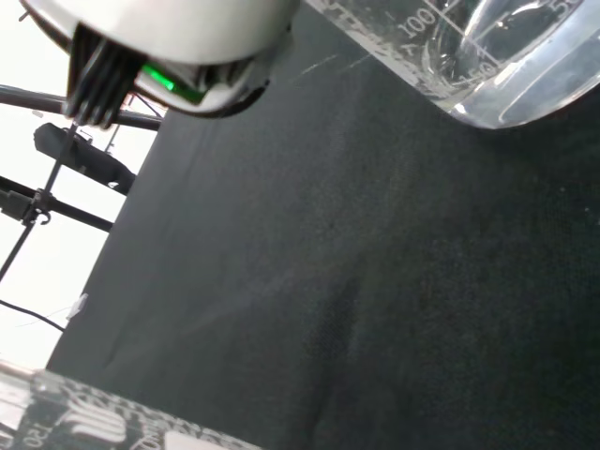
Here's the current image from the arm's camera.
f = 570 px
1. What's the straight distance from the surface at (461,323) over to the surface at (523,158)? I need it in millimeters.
40mm
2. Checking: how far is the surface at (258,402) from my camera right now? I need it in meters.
0.179m
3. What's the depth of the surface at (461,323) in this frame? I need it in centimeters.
12.2cm
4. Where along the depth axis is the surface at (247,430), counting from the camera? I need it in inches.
7.0in
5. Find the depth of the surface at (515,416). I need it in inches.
4.0in
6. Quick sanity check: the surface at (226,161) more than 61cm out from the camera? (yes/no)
no
